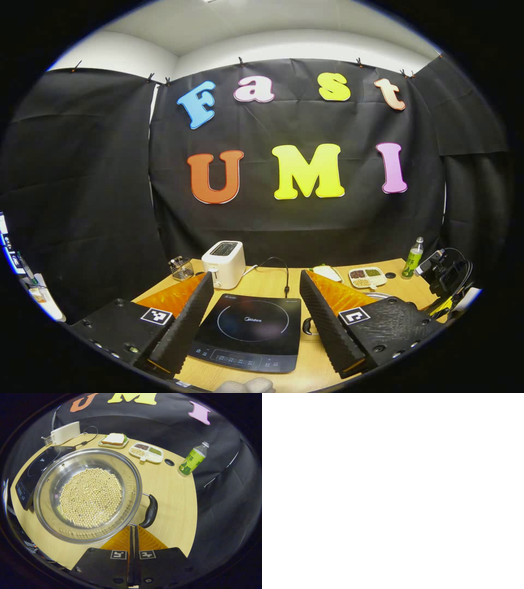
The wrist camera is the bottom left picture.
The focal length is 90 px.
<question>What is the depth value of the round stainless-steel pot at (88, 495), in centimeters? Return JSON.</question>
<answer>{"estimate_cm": 21.7}</answer>
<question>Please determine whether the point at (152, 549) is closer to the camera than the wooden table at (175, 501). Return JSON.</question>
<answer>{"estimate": true}</answer>
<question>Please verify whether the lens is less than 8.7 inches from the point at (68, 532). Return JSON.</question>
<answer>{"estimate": true}</answer>
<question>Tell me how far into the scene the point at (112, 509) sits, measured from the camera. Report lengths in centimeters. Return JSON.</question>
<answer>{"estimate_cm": 20.8}</answer>
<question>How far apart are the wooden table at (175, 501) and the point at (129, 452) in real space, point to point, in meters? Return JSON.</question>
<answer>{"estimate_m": 0.318}</answer>
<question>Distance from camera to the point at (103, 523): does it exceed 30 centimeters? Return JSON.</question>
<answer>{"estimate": false}</answer>
